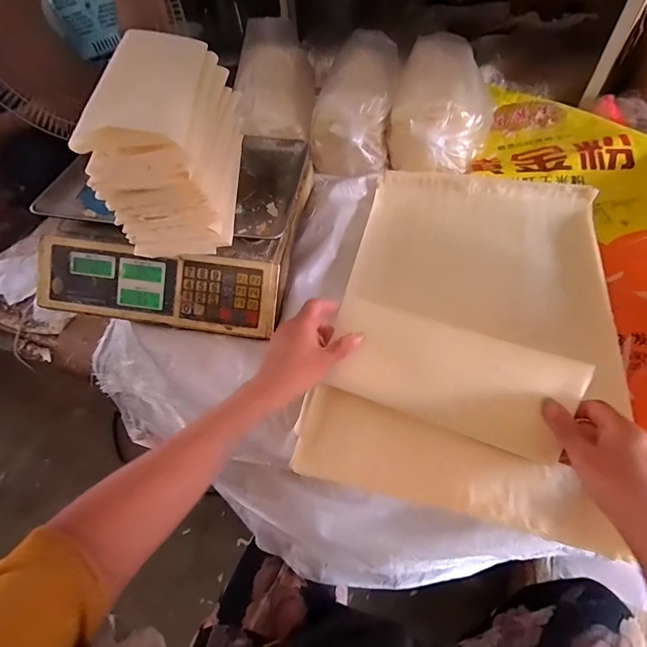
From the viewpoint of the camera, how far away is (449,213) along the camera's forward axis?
0.593 m

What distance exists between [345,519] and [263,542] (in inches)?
4.96

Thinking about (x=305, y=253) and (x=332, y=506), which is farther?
(x=305, y=253)

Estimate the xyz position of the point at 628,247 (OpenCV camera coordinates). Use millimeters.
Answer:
(422, -106, 505)

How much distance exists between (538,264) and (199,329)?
1.544 ft

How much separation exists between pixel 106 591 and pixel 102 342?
0.471 m

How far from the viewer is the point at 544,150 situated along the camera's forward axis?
634mm

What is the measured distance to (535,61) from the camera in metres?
0.900

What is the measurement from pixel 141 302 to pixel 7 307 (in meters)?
0.457

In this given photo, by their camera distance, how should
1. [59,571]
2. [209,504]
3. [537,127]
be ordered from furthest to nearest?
[209,504]
[537,127]
[59,571]

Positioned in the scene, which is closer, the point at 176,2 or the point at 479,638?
the point at 479,638

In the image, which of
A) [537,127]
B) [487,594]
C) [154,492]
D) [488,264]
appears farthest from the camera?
[487,594]

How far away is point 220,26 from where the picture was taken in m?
1.139

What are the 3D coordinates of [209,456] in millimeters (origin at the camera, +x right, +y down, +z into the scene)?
(-103, 120, 329)

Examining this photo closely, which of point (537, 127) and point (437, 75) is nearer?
point (437, 75)

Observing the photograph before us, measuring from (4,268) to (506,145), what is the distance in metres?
1.054

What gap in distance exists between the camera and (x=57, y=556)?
26.5 cm

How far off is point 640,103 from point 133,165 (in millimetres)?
910

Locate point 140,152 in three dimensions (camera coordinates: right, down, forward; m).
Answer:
(-0.181, -0.169, 0.361)

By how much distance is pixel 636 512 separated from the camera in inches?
10.99

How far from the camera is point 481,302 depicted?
1.568 feet

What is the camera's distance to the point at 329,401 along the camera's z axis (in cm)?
41.6

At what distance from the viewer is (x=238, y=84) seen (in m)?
0.628
